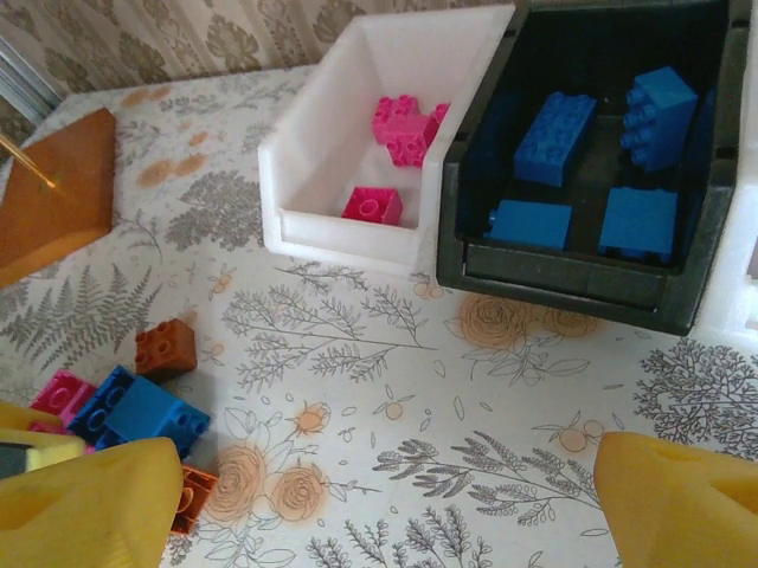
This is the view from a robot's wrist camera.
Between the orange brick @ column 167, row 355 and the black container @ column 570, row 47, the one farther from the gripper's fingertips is the black container.
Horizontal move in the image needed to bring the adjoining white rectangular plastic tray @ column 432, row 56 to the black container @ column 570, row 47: right.
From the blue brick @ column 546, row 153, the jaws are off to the left as seen in the photo.
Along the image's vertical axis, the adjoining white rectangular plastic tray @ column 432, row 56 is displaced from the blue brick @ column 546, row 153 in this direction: up.
